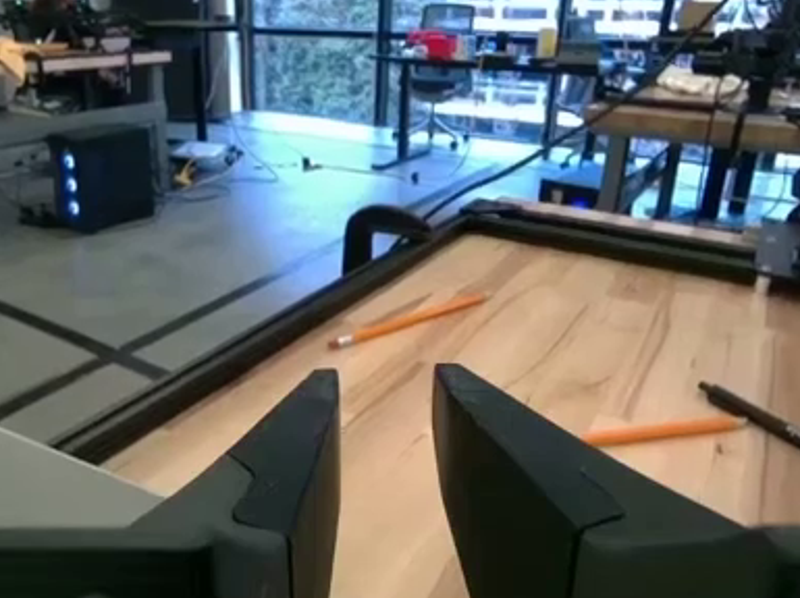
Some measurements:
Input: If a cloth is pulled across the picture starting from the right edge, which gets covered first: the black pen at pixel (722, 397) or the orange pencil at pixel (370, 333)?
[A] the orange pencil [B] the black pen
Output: B
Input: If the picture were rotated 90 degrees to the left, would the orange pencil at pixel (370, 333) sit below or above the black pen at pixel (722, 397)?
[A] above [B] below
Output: B
